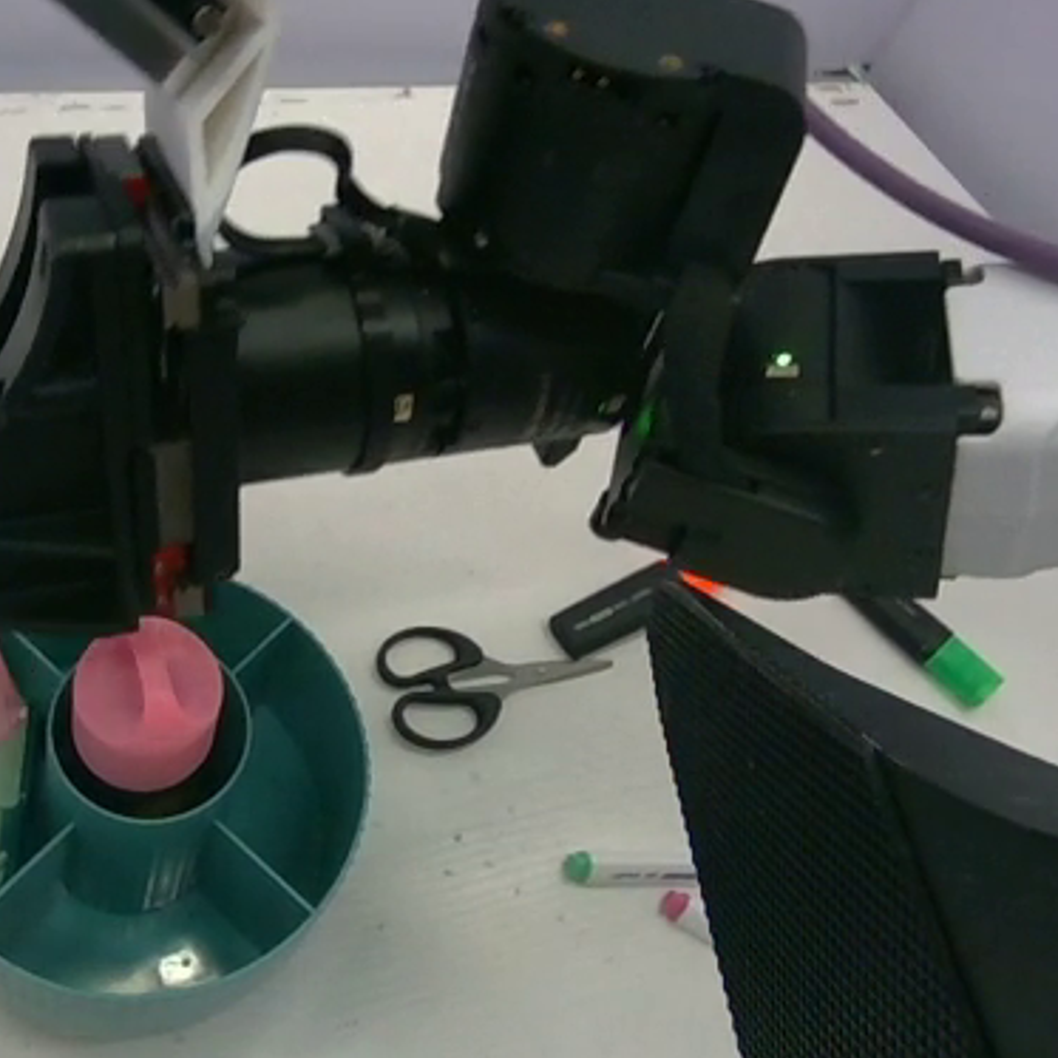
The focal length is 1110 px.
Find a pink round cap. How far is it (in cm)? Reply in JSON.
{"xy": [151, 682], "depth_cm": 30.2}
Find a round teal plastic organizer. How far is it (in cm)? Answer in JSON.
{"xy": [131, 928], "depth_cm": 38.4}
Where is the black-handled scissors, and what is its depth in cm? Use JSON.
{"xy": [472, 682], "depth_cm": 50.7}
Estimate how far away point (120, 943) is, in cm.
38.2
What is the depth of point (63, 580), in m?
0.257
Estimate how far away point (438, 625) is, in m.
0.523
